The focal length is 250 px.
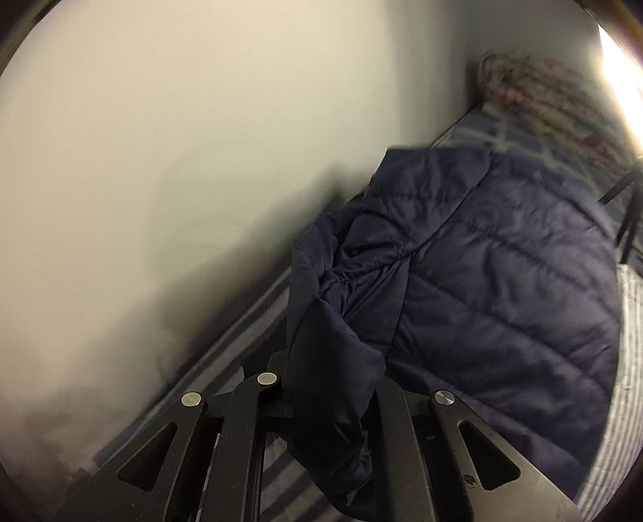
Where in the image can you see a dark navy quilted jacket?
(502, 281)

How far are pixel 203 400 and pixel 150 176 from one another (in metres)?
0.139

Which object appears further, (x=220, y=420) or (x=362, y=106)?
(x=362, y=106)

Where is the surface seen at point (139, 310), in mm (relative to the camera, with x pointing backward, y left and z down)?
(-153, 137, 34)

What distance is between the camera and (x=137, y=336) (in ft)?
0.514

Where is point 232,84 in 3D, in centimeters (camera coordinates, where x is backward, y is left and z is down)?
(-13.8, 6.2, -13.2)

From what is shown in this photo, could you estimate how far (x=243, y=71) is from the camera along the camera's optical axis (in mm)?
137

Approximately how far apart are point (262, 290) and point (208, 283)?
0.213 feet

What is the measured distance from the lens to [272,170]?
0.203m

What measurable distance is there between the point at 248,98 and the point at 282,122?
0.041 metres

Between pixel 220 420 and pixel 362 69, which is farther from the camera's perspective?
pixel 362 69

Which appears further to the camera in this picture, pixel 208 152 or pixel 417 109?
pixel 417 109

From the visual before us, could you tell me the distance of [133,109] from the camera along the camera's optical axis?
3.77 inches

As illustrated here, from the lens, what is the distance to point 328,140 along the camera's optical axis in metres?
0.238

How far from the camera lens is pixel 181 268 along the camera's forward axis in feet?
0.568

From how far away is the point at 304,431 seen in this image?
71 mm

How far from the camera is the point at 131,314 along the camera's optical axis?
148mm

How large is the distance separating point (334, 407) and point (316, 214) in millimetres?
230
